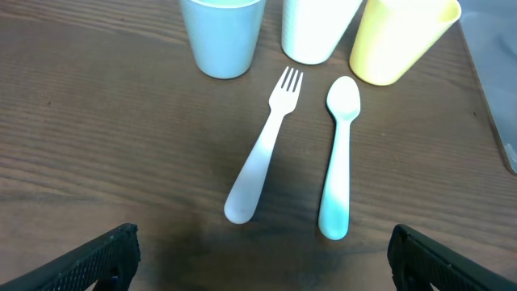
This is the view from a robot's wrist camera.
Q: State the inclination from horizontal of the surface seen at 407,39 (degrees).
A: 80
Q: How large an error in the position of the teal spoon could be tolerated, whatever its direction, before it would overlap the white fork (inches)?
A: 1.1
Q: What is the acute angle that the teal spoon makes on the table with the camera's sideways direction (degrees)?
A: 79
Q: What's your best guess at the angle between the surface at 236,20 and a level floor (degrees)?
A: 82
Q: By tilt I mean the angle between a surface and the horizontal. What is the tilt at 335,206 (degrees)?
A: 3
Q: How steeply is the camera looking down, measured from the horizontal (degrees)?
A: 58
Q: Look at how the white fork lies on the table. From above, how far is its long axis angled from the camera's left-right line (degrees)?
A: 70
